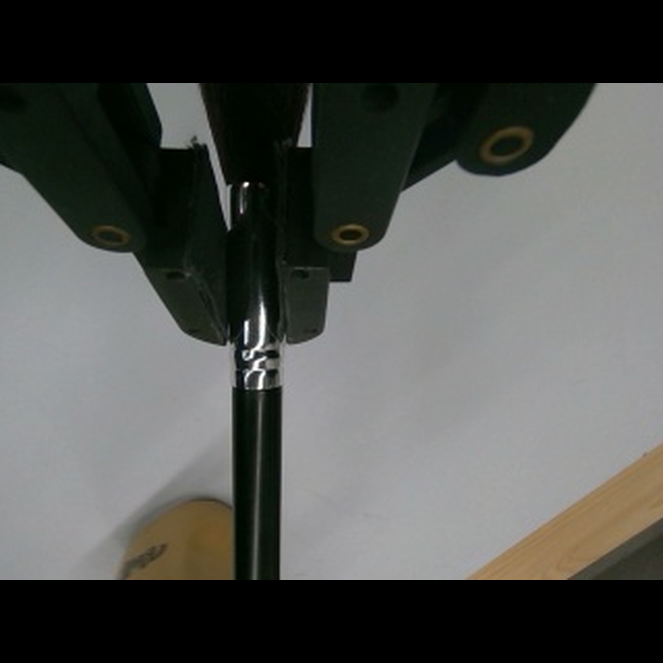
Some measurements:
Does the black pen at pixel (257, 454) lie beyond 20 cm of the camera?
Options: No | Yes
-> No
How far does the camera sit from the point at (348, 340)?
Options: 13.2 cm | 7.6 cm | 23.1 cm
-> 23.1 cm
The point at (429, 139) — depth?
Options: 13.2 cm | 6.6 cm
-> 6.6 cm
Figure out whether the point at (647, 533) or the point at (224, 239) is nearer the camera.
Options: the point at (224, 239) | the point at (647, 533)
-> the point at (224, 239)
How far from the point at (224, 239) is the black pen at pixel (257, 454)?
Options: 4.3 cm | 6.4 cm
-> 4.3 cm
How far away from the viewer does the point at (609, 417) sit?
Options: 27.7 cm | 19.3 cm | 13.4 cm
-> 27.7 cm
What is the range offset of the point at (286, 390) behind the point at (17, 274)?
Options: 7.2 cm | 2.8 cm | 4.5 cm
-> 4.5 cm
